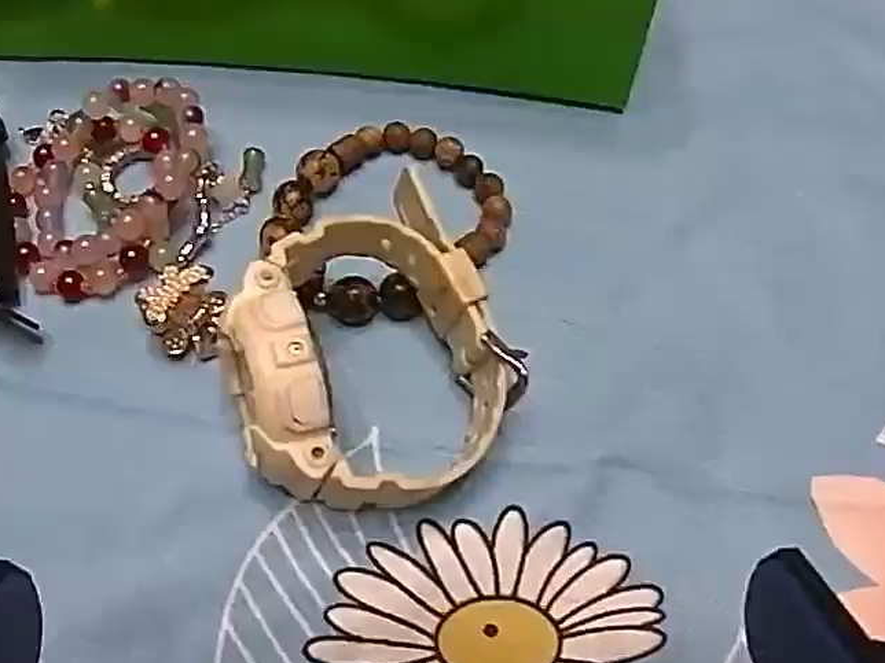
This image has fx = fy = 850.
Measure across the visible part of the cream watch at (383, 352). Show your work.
Actual size: about 6.2 cm
Opposite edges: (242, 433), (487, 293)
Size in pixels = sqrt((487 - 242)^2 + (433 - 293)^2) = 282 px
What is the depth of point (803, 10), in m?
0.282
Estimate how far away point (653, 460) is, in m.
0.194
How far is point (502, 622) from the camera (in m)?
0.175
